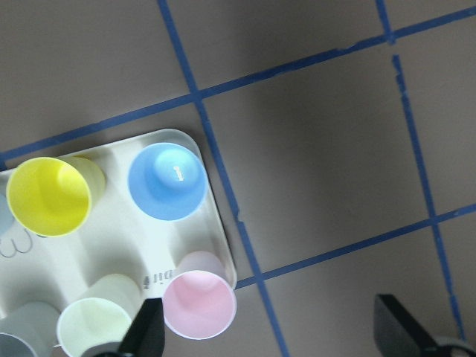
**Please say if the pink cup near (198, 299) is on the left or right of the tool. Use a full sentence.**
Relative to the end effector, the pink cup near (198, 299) falls on the left.

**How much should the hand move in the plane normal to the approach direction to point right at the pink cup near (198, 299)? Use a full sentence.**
In the end effector's frame, pointing the fingers straight at the pink cup near (198, 299) calls for a shift of 60 mm to the left and 102 mm down.

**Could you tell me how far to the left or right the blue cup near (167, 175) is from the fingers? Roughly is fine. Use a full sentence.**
Laterally, the blue cup near (167, 175) lies away from the gripper tips by 95 mm to the left.

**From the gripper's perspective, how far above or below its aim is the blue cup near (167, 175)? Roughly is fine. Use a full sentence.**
According to the wrist camera, the blue cup near (167, 175) sits relative to the claw's center line at 37 mm up.

